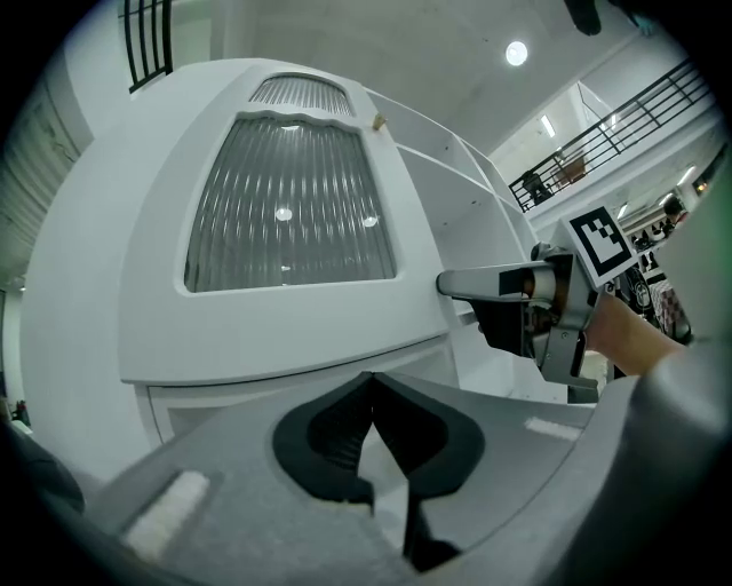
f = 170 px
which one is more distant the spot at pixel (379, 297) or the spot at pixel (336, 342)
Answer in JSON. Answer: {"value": "spot at pixel (379, 297)"}
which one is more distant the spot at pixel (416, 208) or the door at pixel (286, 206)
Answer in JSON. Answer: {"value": "spot at pixel (416, 208)"}
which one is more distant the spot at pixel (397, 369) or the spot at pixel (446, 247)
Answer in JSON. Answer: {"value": "spot at pixel (446, 247)"}
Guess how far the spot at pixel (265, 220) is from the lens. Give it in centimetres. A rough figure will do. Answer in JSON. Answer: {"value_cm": 13}
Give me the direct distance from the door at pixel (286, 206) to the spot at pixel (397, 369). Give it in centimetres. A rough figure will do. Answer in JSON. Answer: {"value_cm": 18}
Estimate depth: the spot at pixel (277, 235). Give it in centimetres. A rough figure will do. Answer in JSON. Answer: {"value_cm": 13}
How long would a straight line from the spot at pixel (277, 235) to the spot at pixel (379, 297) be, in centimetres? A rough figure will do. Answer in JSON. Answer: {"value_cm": 10}
